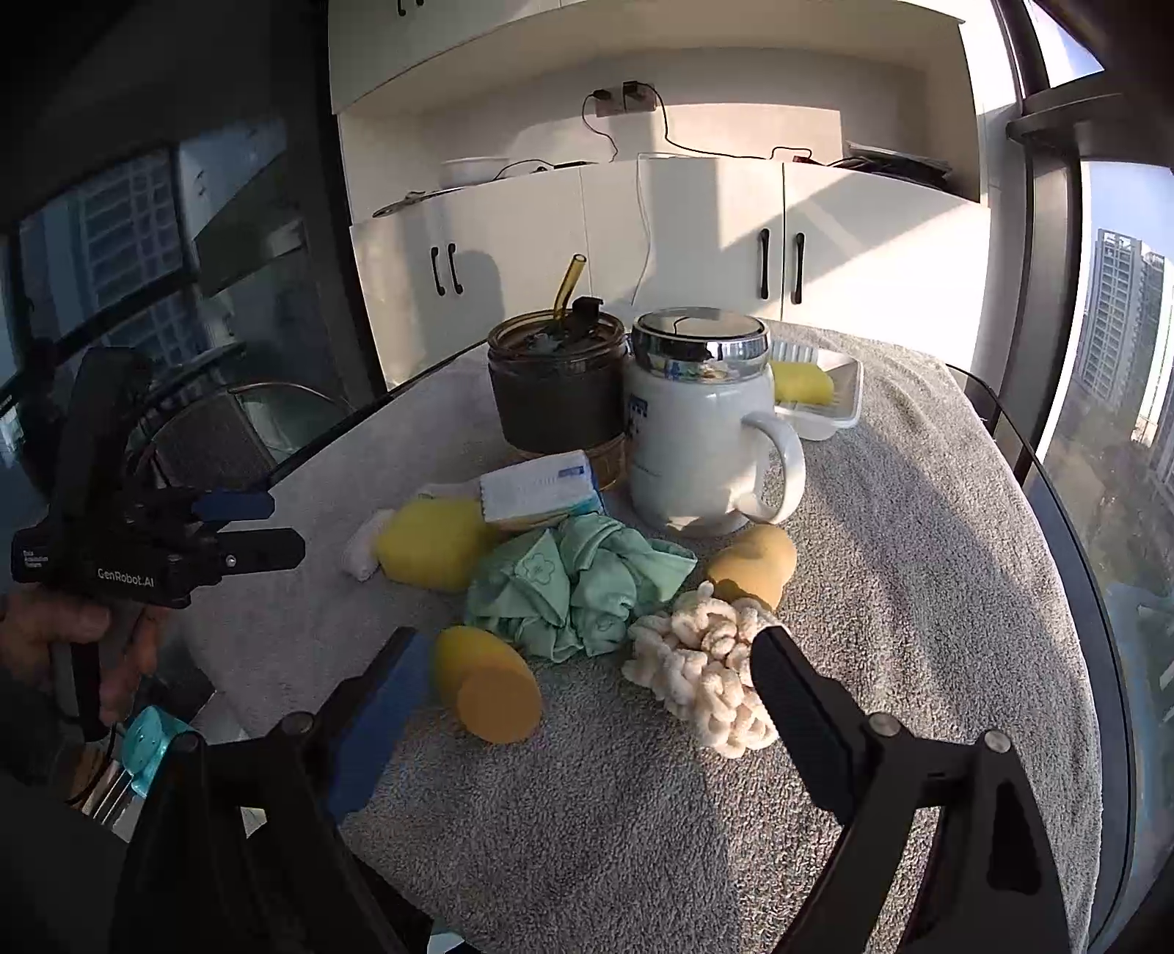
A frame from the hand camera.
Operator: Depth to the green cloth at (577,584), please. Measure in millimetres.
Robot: Approximately 196 millimetres.
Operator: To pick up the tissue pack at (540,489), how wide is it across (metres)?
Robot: Close to 0.030 metres.
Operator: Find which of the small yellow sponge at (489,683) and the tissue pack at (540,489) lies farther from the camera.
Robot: The tissue pack sits farther back.
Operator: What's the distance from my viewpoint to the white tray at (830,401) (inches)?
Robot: Close to 15.0 inches.
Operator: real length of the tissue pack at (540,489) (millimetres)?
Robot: Looks like 53 millimetres.
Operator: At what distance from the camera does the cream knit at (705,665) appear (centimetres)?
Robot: The camera is 16.3 centimetres from the cream knit at (705,665).
